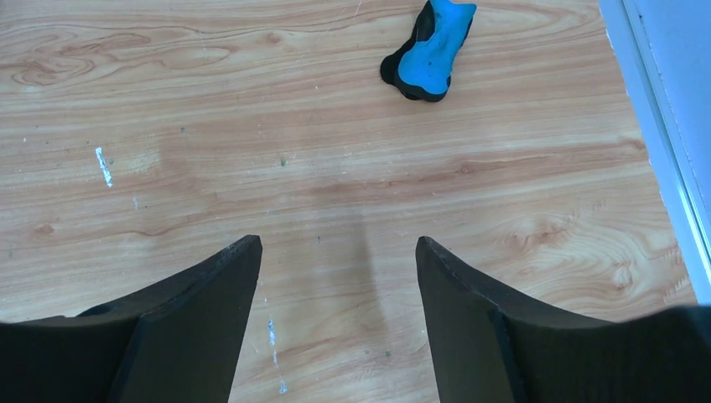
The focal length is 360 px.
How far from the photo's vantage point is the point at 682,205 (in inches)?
10.84

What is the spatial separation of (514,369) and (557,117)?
0.25 m

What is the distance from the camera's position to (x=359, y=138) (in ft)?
0.79

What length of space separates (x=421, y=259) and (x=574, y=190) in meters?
0.18

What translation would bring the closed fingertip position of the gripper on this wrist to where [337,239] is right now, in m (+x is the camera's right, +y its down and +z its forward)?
(-0.003, 0.006, 0.079)

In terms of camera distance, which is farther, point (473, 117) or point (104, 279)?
point (473, 117)

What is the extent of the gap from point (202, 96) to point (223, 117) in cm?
1.9

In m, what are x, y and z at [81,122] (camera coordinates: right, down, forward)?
(-0.167, -0.047, 0.221)

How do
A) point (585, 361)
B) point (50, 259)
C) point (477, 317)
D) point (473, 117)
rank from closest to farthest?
1. point (585, 361)
2. point (477, 317)
3. point (50, 259)
4. point (473, 117)

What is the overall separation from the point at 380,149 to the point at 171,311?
7.29 inches

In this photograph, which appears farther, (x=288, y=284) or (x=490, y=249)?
(x=490, y=249)

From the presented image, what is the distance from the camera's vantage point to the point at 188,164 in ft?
0.74

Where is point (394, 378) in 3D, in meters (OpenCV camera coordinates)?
(0.026, 0.108, 0.217)

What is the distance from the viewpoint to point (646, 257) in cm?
25.4

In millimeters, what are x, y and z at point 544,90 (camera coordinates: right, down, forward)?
(144, -82, 268)

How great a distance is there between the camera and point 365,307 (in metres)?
0.22

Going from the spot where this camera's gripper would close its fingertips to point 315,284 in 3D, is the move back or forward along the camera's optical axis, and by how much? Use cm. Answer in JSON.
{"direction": "forward", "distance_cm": 7.2}

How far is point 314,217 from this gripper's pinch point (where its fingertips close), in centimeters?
8.2

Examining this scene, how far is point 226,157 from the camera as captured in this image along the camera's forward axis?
0.23m

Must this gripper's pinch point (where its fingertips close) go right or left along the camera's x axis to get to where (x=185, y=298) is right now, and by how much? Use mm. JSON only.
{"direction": "left", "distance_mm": 33}

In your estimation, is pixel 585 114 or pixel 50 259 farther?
pixel 585 114

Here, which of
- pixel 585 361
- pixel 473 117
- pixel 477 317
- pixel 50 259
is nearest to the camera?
pixel 585 361

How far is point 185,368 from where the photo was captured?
0.08m

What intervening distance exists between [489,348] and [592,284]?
0.22 meters

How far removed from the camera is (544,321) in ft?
0.22

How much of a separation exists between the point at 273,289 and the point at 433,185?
0.402 ft

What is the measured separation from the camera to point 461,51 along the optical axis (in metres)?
0.26
